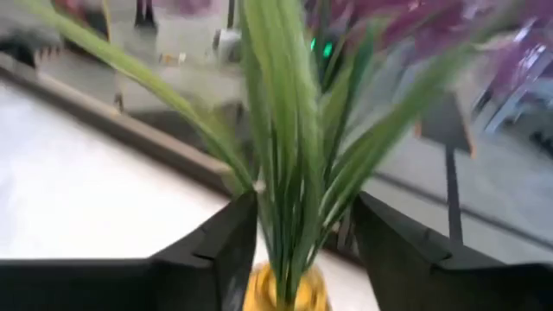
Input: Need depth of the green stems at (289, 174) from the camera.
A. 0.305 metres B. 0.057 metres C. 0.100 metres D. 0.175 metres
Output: C.
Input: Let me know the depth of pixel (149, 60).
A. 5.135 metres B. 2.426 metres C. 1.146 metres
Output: B.
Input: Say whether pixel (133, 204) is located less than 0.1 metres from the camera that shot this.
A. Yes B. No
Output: B.
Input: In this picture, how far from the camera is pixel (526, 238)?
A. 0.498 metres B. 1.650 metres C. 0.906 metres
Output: B.
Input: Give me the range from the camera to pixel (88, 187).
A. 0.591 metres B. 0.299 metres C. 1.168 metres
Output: B.
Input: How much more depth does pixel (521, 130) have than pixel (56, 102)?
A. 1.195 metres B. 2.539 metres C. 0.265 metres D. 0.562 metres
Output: B.
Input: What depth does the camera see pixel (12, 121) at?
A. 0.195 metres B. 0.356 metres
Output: B.
